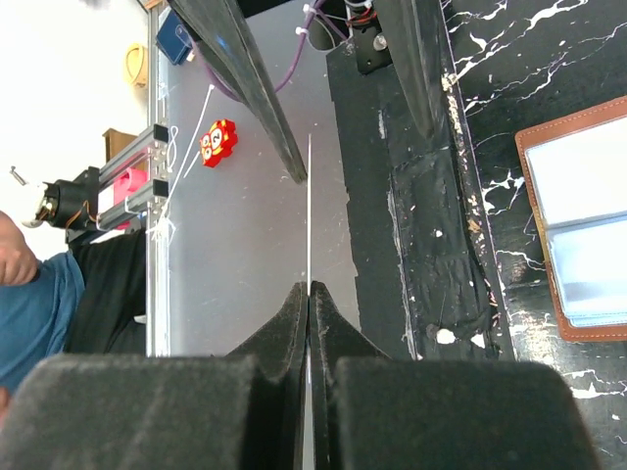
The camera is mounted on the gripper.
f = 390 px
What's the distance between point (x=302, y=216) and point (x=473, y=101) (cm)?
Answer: Around 22.0 cm.
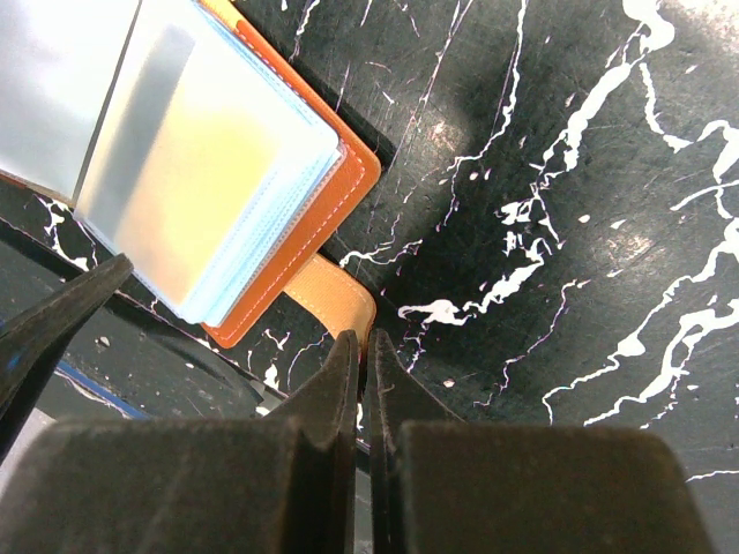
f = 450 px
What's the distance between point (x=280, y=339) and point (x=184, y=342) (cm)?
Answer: Around 6.0 cm.
